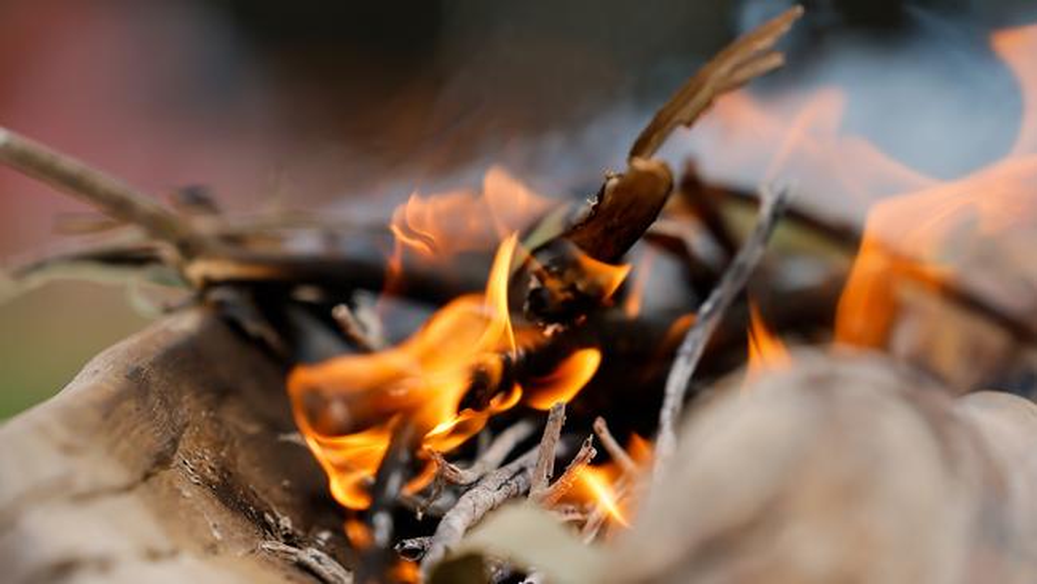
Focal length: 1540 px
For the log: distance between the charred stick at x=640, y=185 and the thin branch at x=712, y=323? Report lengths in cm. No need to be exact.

6cm.

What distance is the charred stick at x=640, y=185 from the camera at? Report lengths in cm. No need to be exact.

41cm.

